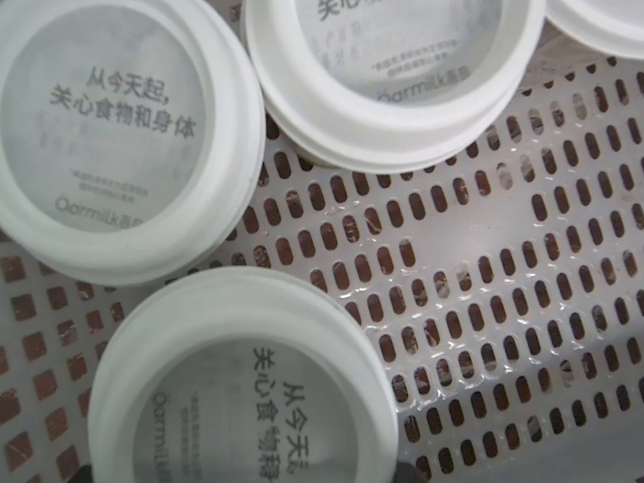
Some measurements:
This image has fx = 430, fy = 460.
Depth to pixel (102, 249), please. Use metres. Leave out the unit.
0.090
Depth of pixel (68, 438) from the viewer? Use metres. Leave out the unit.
0.111
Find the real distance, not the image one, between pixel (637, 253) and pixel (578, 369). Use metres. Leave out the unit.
0.051
